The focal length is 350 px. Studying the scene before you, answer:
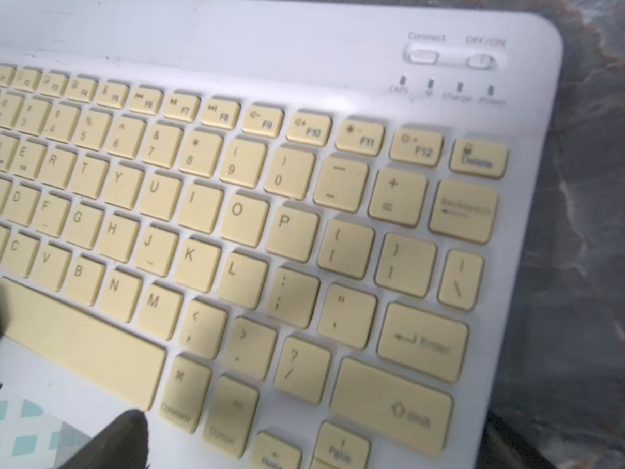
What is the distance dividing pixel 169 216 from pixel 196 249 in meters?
0.02

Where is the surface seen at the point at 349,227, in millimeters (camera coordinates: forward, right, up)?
(104, 11, 2)

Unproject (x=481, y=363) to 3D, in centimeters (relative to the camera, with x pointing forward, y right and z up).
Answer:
(8.7, 4.2, -3.0)

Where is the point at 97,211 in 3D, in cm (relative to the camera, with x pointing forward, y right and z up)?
(13.3, -8.3, 0.8)

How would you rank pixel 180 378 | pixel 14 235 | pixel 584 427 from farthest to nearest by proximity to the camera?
pixel 14 235
pixel 180 378
pixel 584 427

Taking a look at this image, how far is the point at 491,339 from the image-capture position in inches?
3.47

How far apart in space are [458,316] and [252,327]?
5.9 cm

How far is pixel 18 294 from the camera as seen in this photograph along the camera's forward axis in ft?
0.45

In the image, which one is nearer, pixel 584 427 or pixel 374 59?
pixel 584 427

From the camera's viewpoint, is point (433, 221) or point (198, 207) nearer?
point (433, 221)

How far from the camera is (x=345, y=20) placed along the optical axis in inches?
4.66

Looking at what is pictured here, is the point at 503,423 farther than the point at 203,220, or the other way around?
the point at 203,220

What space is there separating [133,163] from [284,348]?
8.8 cm

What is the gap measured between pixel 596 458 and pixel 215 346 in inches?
4.00

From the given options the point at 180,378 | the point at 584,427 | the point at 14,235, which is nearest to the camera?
the point at 584,427

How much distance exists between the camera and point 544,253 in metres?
0.10

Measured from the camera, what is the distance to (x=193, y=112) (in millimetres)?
127

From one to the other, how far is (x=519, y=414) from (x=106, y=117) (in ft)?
0.56

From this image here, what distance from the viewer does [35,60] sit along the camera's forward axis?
0.524ft

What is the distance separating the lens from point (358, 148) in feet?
0.35

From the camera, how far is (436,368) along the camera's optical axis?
0.09m

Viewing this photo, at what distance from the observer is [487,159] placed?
9.7 cm

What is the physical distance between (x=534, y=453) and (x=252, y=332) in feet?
0.25
